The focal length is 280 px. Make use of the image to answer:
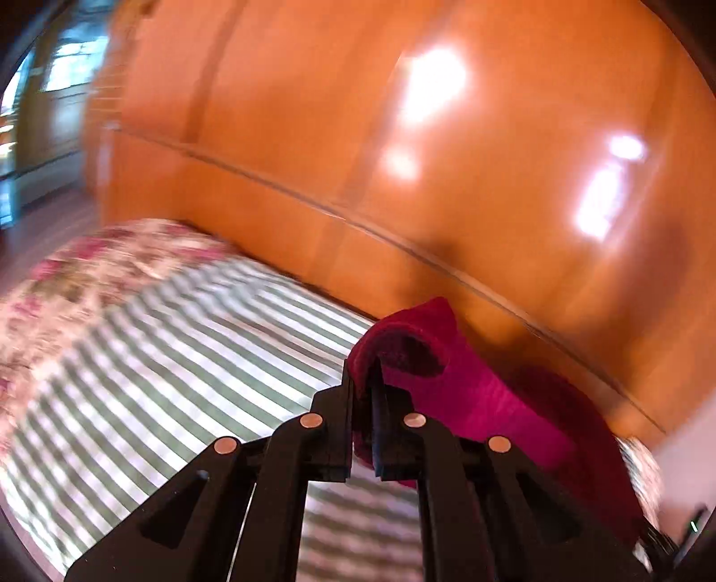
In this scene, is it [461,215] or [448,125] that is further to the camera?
[461,215]

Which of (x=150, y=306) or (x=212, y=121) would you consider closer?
(x=150, y=306)

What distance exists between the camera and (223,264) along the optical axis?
0.41m

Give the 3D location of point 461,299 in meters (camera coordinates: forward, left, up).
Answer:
(0.424, -0.170, 0.000)

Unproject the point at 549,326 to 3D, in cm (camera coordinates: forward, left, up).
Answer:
(39.8, -33.9, -4.7)

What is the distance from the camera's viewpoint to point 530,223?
13.09 inches

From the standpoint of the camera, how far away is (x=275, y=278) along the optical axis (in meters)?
0.45

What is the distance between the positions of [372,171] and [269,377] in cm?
30.4

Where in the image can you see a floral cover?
[81, 277]

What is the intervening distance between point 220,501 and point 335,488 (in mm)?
229

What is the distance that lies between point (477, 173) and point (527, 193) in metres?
0.08

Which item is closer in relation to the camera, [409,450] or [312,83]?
[409,450]

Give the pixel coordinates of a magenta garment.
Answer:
(483, 393)

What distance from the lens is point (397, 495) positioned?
241 mm

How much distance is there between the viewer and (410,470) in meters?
0.07

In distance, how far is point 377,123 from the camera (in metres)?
0.32

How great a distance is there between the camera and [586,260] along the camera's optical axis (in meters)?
0.33

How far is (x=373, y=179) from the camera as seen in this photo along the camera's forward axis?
369 millimetres

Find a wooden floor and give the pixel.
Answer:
(40, 224)

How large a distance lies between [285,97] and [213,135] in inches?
6.10
